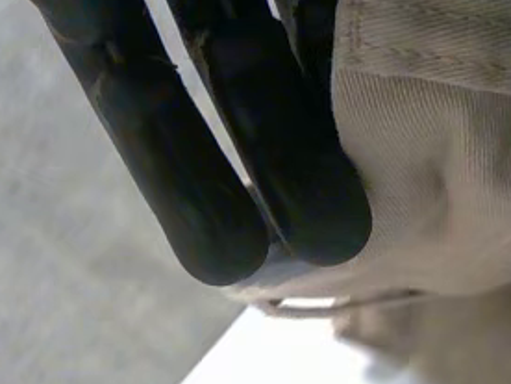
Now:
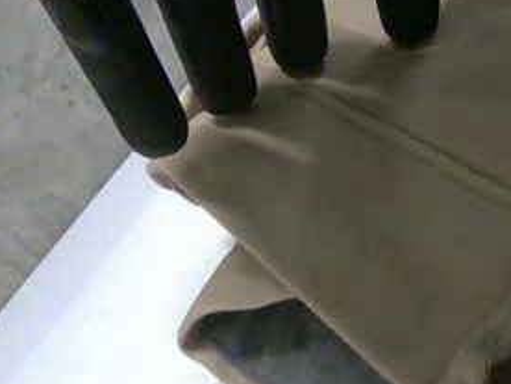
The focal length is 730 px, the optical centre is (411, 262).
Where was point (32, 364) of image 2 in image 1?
out of view
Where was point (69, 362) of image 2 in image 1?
out of view
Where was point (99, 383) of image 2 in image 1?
out of view
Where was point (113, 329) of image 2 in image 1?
out of view
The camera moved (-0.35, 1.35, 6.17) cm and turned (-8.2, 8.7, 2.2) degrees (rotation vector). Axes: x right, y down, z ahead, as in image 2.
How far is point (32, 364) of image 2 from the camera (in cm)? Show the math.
Same point in image 1: out of view, so can't triangulate
Estimated depth ≈ 36.3 cm
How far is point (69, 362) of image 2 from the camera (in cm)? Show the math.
Same point in image 1: out of view, so can't triangulate
Estimated depth ≈ 32.4 cm
